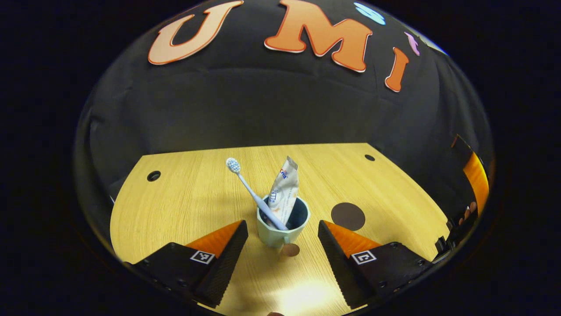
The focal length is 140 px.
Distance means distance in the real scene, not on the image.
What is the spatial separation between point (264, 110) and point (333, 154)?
32.9 cm

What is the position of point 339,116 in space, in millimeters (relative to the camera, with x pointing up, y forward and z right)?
(209, 505, 239)

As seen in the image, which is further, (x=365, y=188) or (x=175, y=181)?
(x=365, y=188)

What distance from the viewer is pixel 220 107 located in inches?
15.03

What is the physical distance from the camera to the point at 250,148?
0.523 metres

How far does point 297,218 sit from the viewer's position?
0.228 m

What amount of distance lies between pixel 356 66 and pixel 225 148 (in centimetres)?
61.8

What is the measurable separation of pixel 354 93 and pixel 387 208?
0.483m

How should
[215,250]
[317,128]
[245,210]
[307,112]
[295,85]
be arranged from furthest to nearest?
1. [317,128]
2. [307,112]
3. [295,85]
4. [245,210]
5. [215,250]

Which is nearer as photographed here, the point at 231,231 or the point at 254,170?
the point at 231,231

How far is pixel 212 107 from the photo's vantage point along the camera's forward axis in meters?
0.374

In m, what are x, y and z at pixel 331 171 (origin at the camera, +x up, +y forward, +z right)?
(-0.037, 0.447, 0.173)

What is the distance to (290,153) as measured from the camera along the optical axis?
0.516 m

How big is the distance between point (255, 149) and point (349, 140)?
17.68 inches

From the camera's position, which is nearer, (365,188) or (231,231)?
(231,231)

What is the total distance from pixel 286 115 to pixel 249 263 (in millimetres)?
487

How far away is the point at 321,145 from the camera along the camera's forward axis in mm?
598

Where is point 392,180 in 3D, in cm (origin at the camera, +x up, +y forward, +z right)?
(-8.7, 42.9, 45.2)

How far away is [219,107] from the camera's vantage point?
38.0 cm

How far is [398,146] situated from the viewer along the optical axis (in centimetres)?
77.8

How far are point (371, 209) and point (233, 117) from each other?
530 millimetres

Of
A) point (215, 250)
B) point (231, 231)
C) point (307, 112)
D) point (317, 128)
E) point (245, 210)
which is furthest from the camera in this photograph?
point (317, 128)

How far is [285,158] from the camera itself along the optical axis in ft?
1.597
